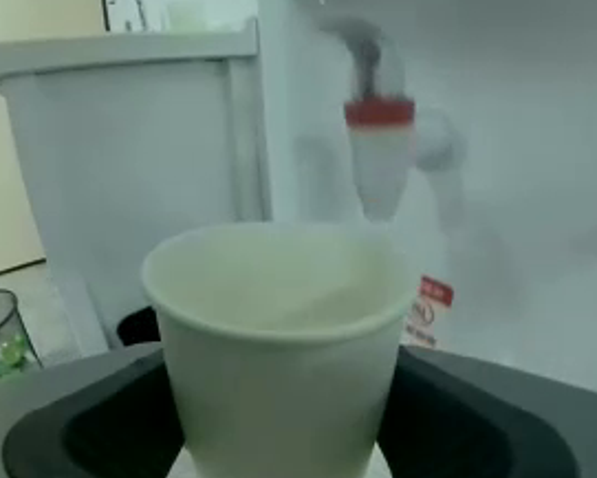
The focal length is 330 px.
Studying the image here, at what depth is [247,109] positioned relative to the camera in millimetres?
657

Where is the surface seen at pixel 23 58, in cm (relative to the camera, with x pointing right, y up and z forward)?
(-40.3, 24.8, 34.7)

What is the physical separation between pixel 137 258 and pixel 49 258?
0.567 feet

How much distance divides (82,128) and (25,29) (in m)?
1.410

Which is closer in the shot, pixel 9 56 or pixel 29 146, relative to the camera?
pixel 9 56

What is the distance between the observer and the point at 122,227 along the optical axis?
1.919ft

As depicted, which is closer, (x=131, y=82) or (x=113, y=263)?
(x=131, y=82)

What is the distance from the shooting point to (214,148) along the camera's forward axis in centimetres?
66.1

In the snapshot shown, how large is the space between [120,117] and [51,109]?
0.386 ft

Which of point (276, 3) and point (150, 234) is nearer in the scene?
point (276, 3)

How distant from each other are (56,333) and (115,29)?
138.7cm

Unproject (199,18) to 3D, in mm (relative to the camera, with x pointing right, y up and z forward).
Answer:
(-204, 450, 572)

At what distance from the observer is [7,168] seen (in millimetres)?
1197

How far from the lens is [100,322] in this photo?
1.999 ft

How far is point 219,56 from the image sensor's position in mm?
553

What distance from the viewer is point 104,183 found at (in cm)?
53.1

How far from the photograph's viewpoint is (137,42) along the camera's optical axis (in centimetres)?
44.9
